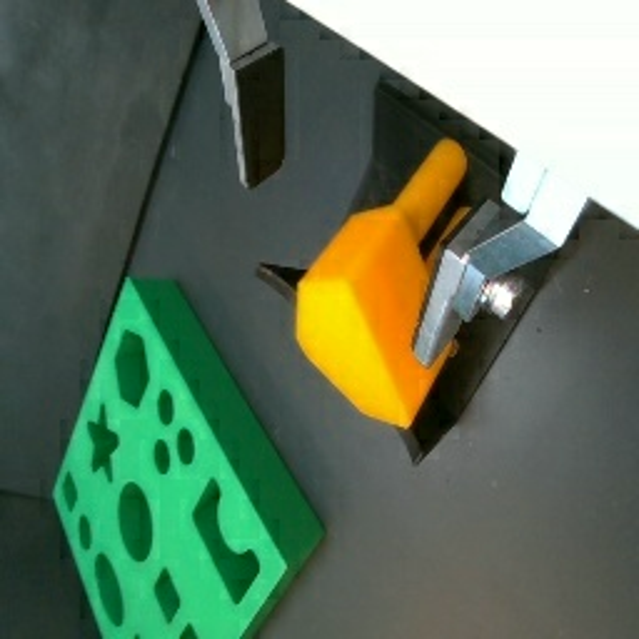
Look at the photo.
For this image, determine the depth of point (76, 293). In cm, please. It's about 42.1 cm away.
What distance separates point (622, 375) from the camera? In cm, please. Maybe 19.5 cm.
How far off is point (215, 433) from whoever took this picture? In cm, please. Estimated at 28.9 cm.
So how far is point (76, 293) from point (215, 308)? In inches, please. That's roughly 7.2 in.
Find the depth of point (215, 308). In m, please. I'd say 0.352 m.
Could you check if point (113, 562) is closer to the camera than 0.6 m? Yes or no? yes
